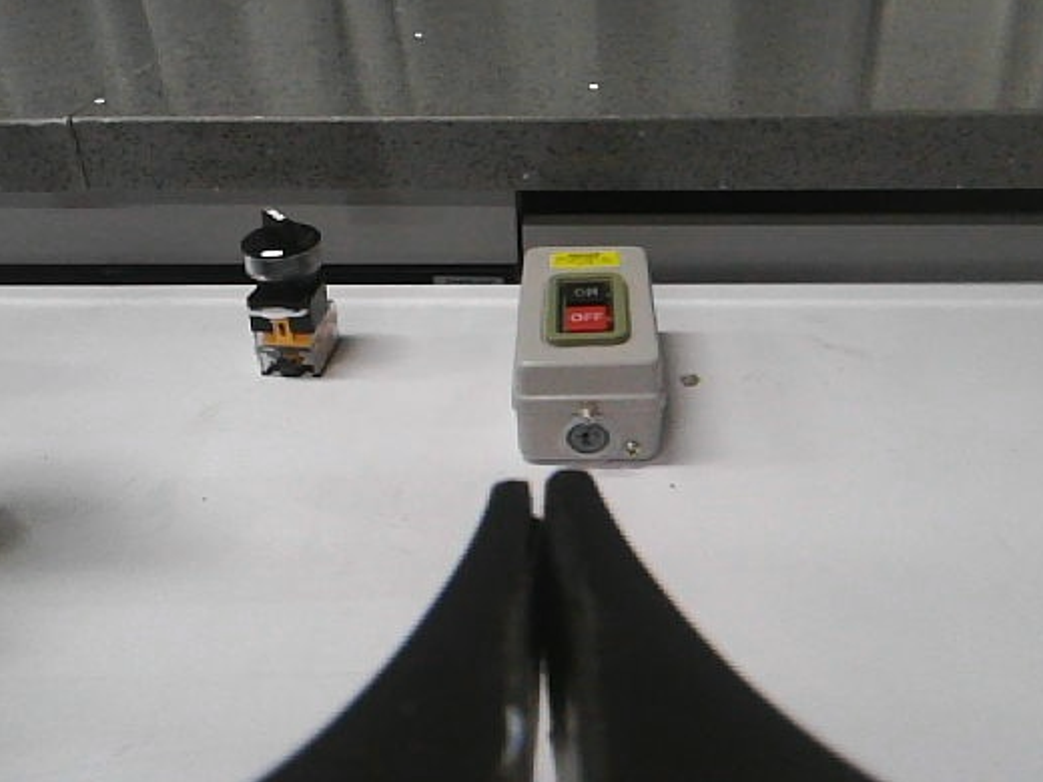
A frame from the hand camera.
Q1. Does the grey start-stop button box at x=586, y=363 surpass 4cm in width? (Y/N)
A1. Y.

